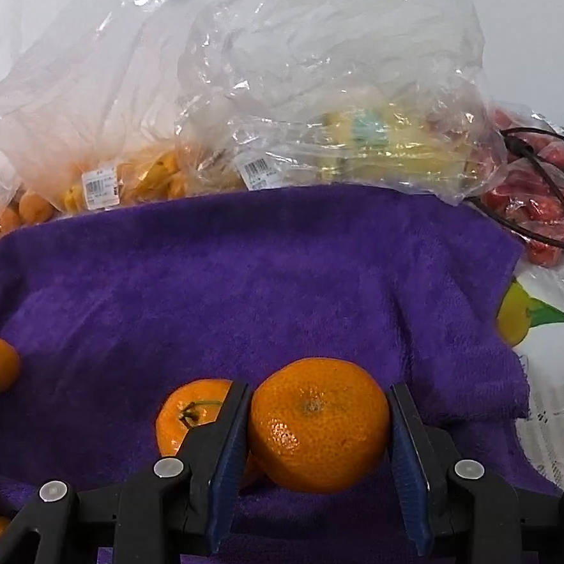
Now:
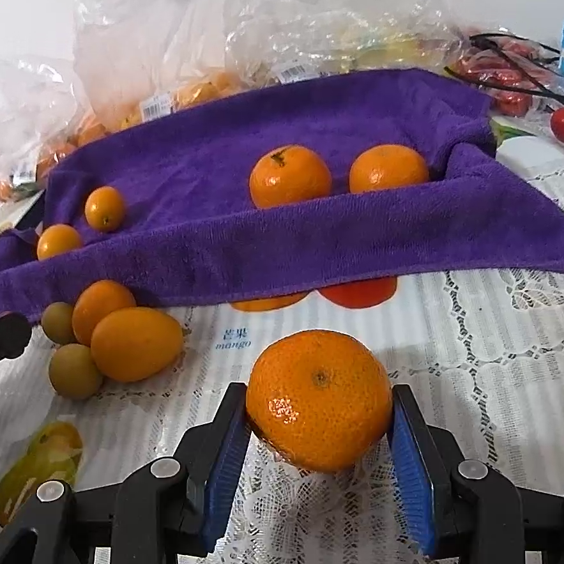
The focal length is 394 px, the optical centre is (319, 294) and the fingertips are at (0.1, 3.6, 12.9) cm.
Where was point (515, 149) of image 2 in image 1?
[544, 347]
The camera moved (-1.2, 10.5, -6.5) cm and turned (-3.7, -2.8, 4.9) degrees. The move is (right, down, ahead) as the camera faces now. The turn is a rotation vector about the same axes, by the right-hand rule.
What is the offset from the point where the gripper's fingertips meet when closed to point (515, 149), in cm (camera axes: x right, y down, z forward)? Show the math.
Same point in image 1: (544, 347)
Lens distortion: too large to triangulate
Depth ≈ 23.2 cm
Right of the camera ≈ 13.4 cm
Down from the camera ≈ -9.9 cm
From the fingertips = (right, down, depth) - fingertips = (13.4, -9.9, 23.2) - (0.1, 3.6, 12.9) = (13.3, -13.5, 10.3) cm
Between the fingers? no
